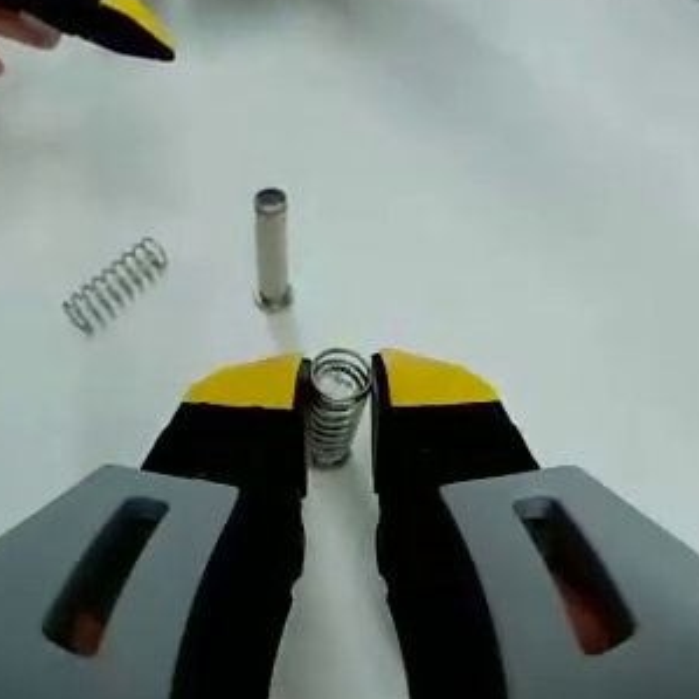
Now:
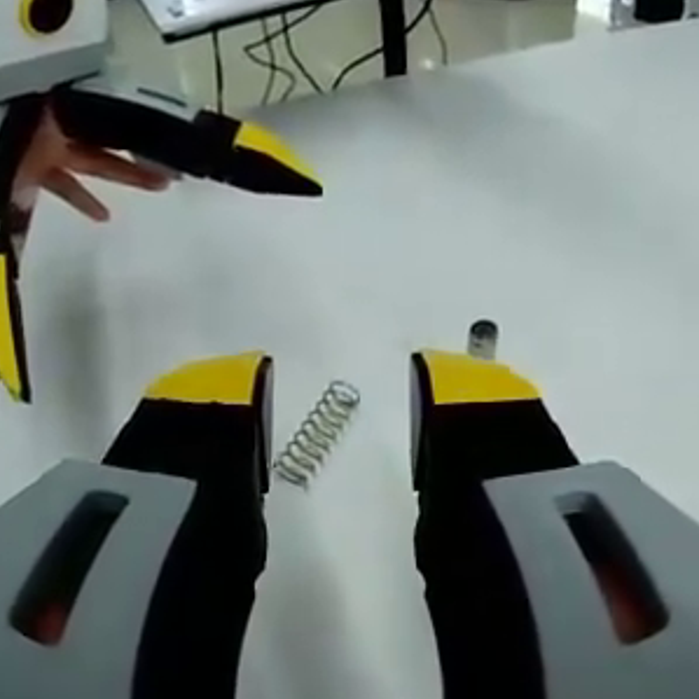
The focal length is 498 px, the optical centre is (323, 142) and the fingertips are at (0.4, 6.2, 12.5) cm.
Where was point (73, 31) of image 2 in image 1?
out of view
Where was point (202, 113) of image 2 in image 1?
out of view
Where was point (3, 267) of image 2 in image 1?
out of view
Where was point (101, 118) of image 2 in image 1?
out of view
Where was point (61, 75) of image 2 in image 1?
out of view
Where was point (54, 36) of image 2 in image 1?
out of view
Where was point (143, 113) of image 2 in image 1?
out of view
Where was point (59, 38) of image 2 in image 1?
out of view
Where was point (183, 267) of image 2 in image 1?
[79, 130]
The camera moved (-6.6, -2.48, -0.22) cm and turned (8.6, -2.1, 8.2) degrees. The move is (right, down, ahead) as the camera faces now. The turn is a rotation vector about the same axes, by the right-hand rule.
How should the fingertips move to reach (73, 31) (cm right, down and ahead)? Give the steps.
Same point in image 1: out of view, so can't triangulate
Estimated depth ≈ 19.4 cm
Right of the camera ≈ -10.9 cm
Down from the camera ≈ -4.8 cm
Offset = (right, down, depth) - fingertips = (-10.9, -4.8, 19.4) - (0.4, 6.2, 12.5) = (-11.3, -11.0, 6.9) cm
Between the fingers? no
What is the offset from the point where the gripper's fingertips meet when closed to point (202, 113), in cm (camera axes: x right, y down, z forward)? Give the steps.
Same point in image 1: out of view, so can't triangulate
Estimated depth ≈ 23.6 cm
Right of the camera ≈ -5.9 cm
Down from the camera ≈ -1.4 cm
Offset = (right, down, depth) - fingertips = (-5.9, -1.4, 23.6) - (0.4, 6.2, 12.5) = (-6.3, -7.6, 11.1) cm
Between the fingers? no
